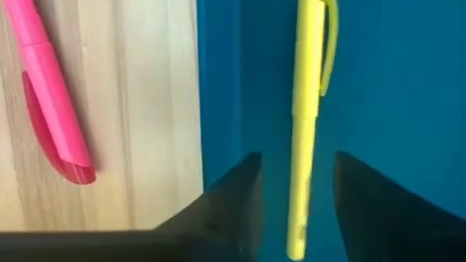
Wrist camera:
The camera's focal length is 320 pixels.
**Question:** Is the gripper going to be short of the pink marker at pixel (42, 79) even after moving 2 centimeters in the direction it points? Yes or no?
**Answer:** Yes.

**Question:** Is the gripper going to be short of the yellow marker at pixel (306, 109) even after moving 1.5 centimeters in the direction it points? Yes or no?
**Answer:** Yes.

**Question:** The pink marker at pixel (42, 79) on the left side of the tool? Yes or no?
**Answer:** Yes.

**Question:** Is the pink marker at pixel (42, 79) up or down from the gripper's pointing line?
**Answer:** Up.

